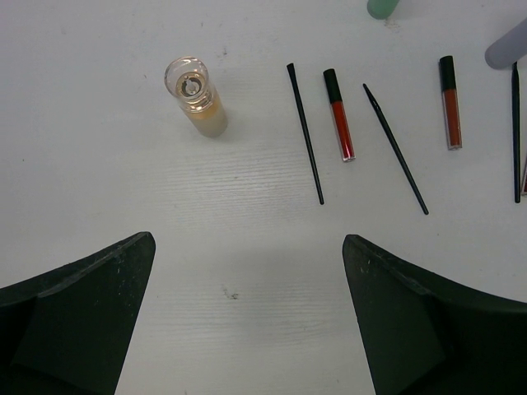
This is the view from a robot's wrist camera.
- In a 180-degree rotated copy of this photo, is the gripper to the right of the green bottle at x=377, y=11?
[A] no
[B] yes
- B
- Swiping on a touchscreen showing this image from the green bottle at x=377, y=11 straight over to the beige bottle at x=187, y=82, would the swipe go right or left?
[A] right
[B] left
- B
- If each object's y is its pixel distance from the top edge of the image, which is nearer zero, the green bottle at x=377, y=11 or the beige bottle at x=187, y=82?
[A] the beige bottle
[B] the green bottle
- B
